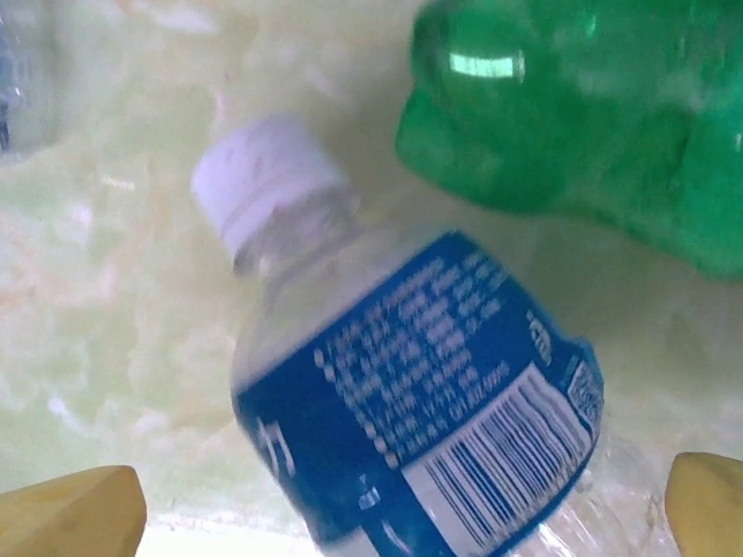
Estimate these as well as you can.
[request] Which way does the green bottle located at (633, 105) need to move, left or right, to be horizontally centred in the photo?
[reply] Left
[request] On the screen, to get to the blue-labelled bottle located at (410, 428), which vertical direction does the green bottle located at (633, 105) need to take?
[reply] Down
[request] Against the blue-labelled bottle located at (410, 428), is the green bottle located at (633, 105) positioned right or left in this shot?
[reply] Right
